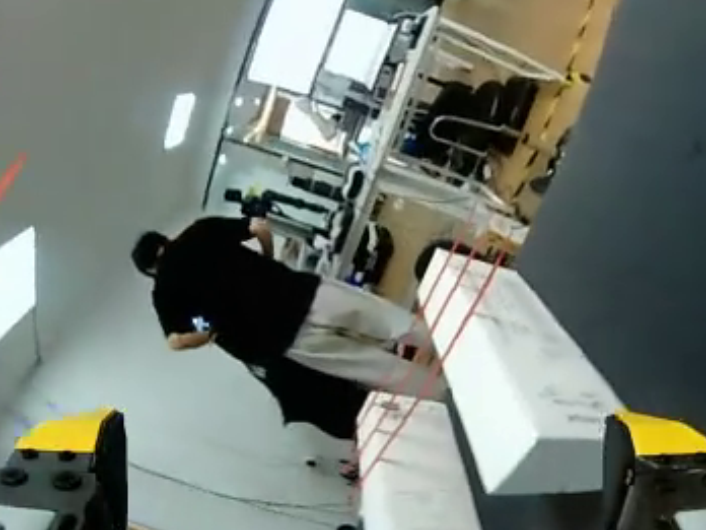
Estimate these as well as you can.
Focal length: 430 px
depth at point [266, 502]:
2.46 metres
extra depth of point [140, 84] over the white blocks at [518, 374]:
2.83 metres
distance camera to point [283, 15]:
1.86 metres
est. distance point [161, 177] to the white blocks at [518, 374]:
4.94 metres
